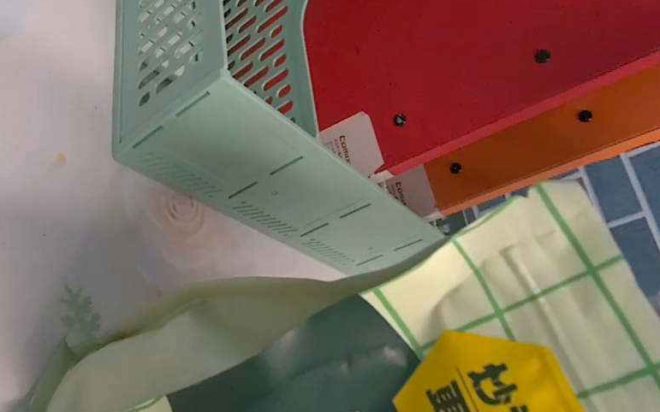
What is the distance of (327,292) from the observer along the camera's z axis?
0.164m

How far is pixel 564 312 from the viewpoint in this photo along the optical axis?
14.8cm

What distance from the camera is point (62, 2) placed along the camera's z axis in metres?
0.326

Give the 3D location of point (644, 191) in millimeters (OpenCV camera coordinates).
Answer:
(326, -12, 676)

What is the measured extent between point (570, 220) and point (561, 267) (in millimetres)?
11

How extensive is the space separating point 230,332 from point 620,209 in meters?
0.614

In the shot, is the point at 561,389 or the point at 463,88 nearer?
the point at 561,389

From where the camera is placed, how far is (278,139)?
0.330 meters

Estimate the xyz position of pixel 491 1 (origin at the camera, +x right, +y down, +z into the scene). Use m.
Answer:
(0.096, -0.118, 0.380)

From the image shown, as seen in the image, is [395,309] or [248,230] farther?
[248,230]

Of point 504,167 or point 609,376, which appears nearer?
point 609,376

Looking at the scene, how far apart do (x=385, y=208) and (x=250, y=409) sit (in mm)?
262

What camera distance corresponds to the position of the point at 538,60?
362 mm

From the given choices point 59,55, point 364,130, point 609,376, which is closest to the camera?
point 609,376

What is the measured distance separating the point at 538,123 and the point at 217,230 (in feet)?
0.766

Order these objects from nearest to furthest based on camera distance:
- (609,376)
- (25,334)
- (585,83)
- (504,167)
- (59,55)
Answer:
(609,376) < (25,334) < (59,55) < (585,83) < (504,167)

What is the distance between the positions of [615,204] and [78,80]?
0.589 metres

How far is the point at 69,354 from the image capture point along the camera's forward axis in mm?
252

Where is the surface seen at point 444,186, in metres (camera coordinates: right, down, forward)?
(0.081, -0.012, 0.450)

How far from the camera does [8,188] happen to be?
0.254m

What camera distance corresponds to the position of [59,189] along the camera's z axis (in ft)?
0.915

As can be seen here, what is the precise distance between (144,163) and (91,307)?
0.296ft

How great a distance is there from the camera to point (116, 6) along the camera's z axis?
0.368 meters
